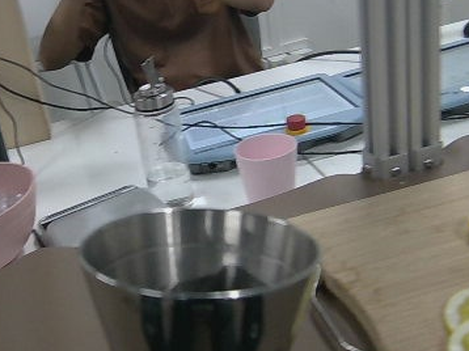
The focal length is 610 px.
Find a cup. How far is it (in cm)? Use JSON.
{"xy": [266, 157], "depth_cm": 76.6}
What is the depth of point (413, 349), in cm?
35.7
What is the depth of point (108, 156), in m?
1.015
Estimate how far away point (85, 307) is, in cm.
48.2
